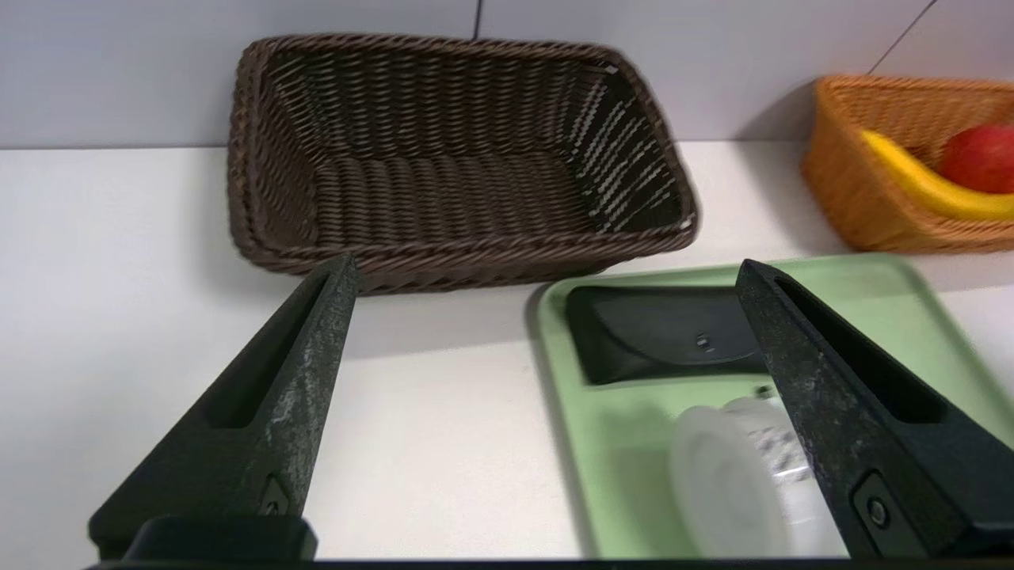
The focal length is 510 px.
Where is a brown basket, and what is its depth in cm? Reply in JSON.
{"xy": [455, 159], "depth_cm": 45.6}
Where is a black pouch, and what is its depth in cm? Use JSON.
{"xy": [649, 331], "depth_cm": 36.5}
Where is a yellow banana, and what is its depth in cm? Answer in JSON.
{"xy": [948, 199], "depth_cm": 48.7}
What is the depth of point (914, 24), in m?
0.463
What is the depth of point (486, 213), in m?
0.429
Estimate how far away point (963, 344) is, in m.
0.449
